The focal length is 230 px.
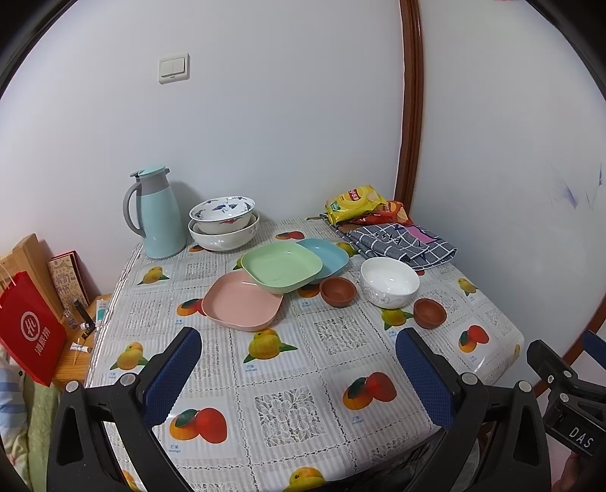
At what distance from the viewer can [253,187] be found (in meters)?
0.69

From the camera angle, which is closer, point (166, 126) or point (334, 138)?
point (166, 126)

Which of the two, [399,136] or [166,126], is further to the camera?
[399,136]

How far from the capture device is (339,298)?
0.45m

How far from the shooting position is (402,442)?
21.9 centimetres

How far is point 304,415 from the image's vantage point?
26.2 cm

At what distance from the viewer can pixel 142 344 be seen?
329mm

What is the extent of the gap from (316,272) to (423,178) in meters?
0.63

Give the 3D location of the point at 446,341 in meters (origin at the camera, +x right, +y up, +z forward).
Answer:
(0.275, -0.146, 0.354)

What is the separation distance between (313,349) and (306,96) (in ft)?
2.26

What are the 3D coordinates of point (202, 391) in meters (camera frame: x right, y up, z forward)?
(-0.138, -0.184, 0.279)

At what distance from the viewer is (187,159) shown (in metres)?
0.58

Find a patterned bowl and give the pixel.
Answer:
(222,214)

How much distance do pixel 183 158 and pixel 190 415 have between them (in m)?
0.64

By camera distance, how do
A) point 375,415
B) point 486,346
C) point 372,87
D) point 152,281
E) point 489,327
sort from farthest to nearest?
point 372,87, point 152,281, point 489,327, point 486,346, point 375,415

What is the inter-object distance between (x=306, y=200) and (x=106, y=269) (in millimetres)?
771

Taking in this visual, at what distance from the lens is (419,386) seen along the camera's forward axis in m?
0.08

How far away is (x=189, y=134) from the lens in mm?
540

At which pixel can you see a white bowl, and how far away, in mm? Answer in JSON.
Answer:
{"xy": [224, 237], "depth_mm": 529}
